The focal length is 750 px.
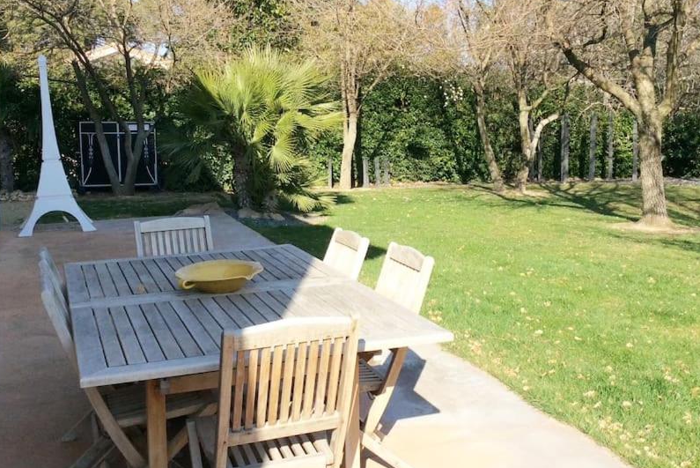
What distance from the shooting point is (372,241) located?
27.7 ft

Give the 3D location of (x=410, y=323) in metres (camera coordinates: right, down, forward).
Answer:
(0.22, 0.32, 2.69)

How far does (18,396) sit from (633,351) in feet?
11.3

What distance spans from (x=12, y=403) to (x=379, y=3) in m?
12.5

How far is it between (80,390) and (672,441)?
284cm

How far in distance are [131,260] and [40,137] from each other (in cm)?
1015

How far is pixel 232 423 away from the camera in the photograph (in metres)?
2.27

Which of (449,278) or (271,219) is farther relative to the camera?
(271,219)

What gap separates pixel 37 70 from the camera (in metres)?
12.8

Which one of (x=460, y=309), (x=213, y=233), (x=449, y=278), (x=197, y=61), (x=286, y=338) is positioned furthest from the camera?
(x=197, y=61)

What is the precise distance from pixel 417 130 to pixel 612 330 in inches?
439

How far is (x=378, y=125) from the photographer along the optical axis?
609 inches

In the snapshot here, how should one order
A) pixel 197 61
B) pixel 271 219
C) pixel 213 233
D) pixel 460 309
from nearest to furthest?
pixel 460 309 < pixel 213 233 < pixel 271 219 < pixel 197 61

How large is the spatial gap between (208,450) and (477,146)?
47.0ft

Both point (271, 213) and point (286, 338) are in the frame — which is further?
point (271, 213)

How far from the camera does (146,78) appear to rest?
1352 cm

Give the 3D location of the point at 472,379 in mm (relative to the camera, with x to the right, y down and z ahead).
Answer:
(666, 790, 4034)

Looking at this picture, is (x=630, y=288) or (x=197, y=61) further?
(x=197, y=61)

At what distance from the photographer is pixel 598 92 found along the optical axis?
1571 centimetres

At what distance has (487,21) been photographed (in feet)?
41.6

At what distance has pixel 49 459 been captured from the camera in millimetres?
3103

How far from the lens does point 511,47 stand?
1241 cm

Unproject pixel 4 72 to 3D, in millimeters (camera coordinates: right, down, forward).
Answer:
(-5622, -2627, 12346)
